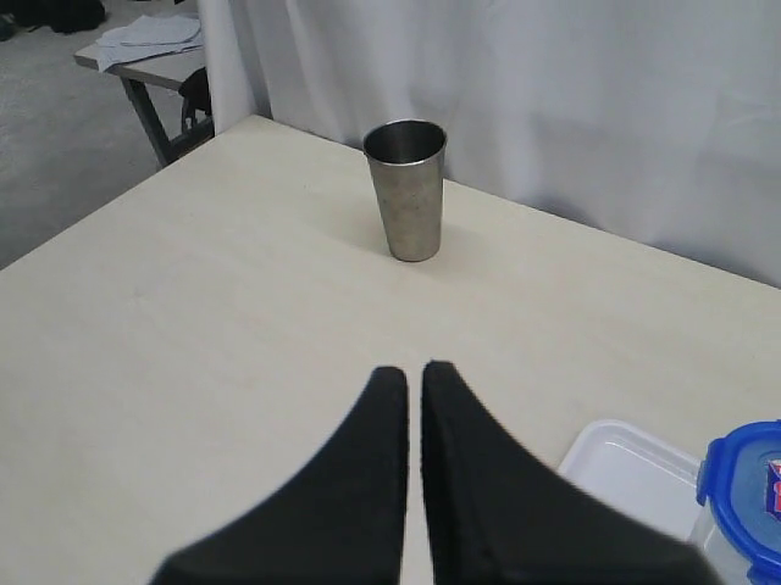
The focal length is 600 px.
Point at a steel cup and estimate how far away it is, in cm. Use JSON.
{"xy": [408, 188], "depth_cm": 63.6}
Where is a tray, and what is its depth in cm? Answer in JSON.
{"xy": [624, 469], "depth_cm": 50.2}
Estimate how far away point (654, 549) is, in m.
0.055
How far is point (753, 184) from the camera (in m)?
0.603
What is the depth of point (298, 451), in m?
0.545
